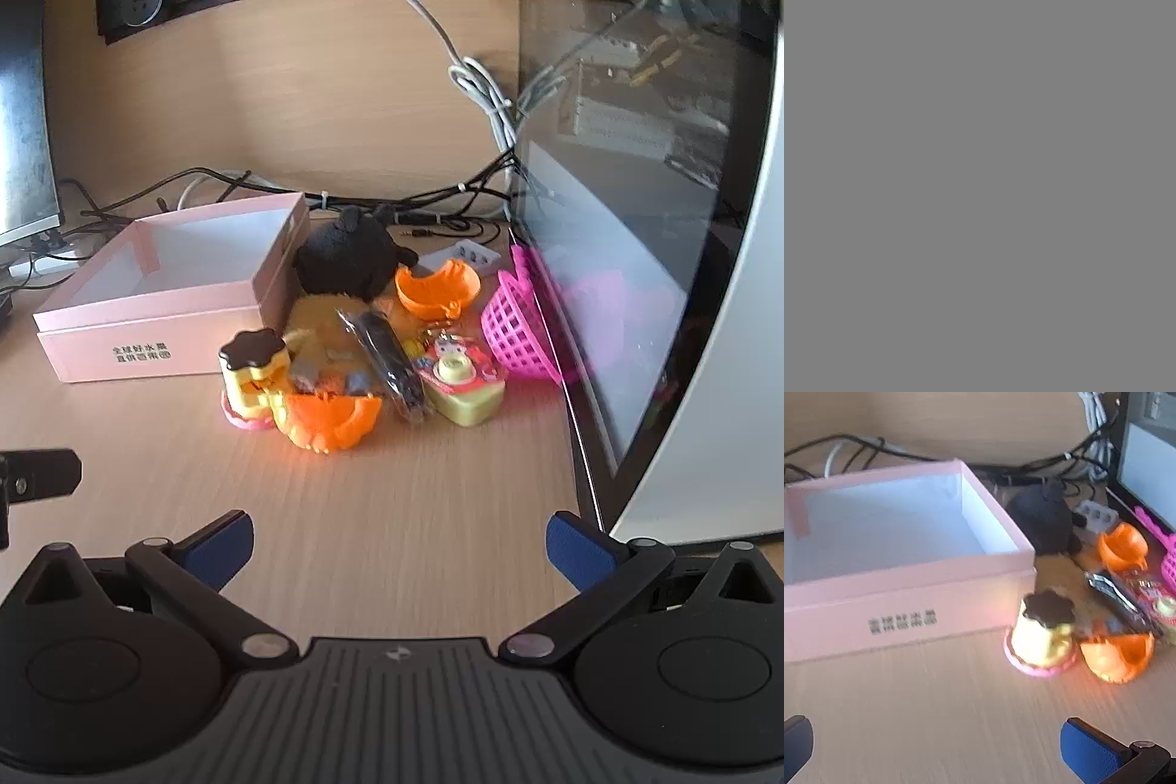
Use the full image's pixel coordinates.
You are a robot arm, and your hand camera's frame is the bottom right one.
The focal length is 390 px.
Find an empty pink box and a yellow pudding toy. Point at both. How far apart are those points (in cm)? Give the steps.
Empty pink box: at (893, 595), depth ≈ 26.1 cm
Yellow pudding toy: at (1043, 637), depth ≈ 25.2 cm
Difference in the image plane ≈ 10.4 cm
Depth difference = 26.1 - 25.2 = 0.9 cm
Distance = √(difference in the image plane² + depth difference²) = √(10.4² + 0.9²) = 10.4 cm
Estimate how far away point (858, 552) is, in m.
0.39
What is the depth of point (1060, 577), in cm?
31.2
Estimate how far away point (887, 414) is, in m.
0.45
